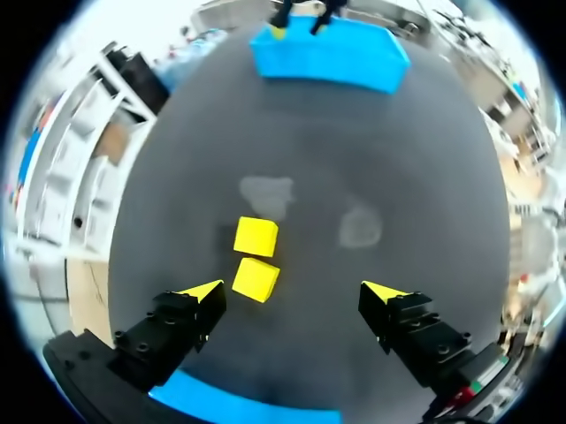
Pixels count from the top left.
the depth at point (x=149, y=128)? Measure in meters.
1.014 m
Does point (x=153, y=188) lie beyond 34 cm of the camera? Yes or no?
no
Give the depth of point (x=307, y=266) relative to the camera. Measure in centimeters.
17.5 cm
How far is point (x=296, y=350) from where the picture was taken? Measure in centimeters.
15.5 cm
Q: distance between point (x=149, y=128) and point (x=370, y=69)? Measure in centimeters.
155.5 cm
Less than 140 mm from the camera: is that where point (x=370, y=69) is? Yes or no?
no
